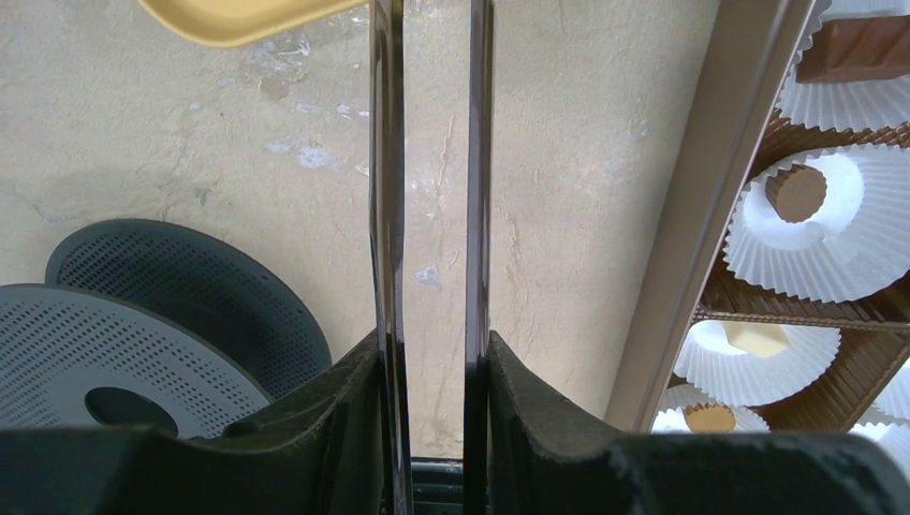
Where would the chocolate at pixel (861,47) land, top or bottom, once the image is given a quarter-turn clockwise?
bottom

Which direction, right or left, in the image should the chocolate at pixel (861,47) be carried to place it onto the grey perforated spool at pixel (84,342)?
left

